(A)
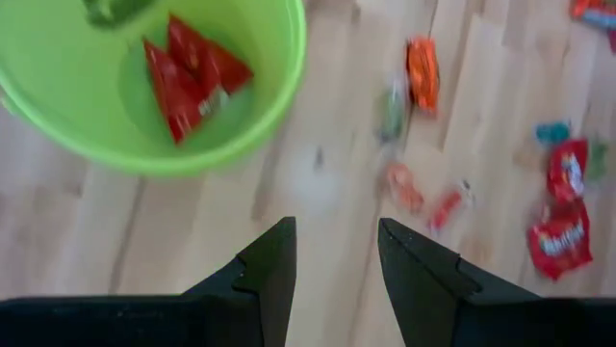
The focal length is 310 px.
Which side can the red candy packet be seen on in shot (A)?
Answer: right
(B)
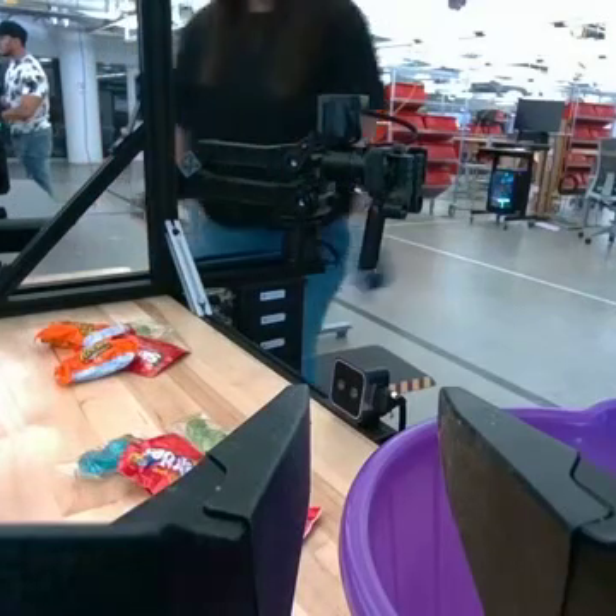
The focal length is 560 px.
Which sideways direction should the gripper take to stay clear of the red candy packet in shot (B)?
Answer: right
